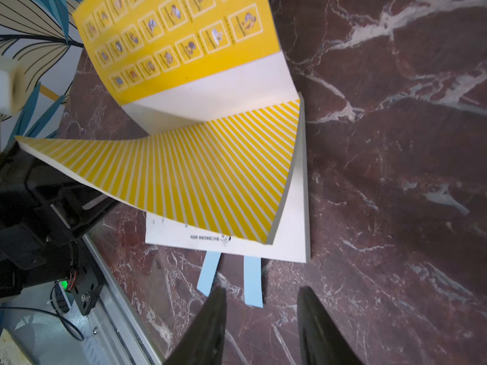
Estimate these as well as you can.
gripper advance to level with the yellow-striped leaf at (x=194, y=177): 0.09 metres
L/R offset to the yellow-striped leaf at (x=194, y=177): Left: 0.06 metres
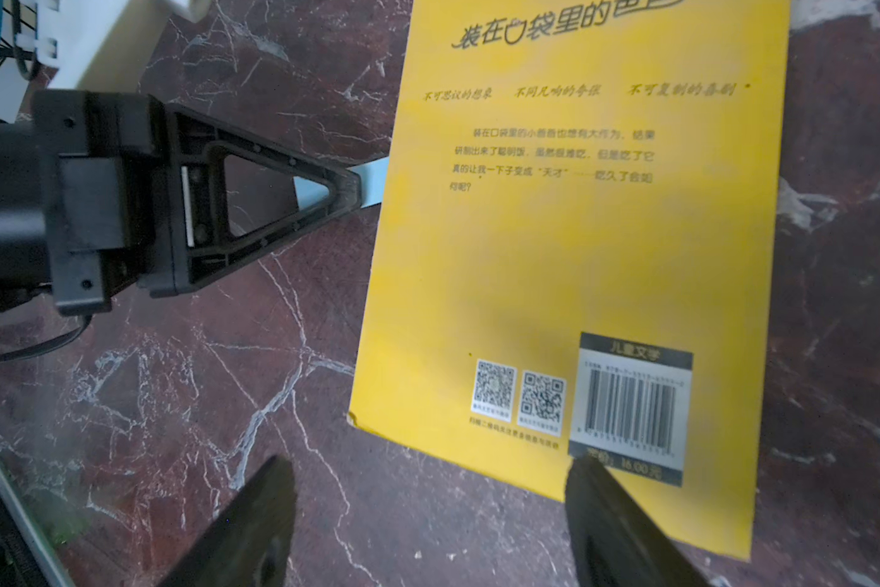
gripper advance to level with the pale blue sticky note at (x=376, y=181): 0.13 metres
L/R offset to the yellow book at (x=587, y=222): Right: 0.06 metres
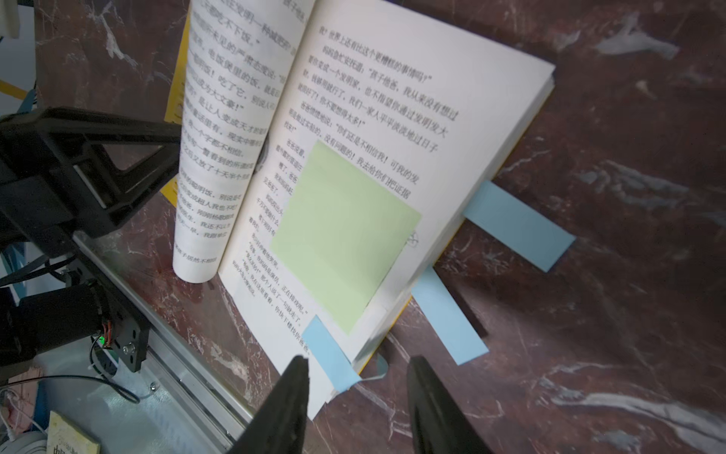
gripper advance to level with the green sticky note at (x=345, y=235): 0.06 metres
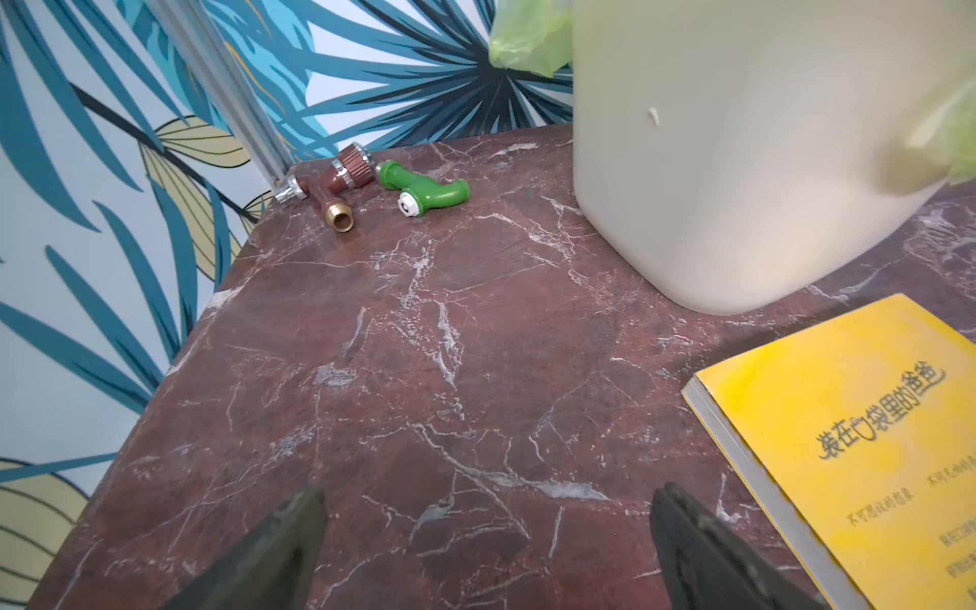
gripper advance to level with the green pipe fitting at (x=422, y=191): 0.27 metres
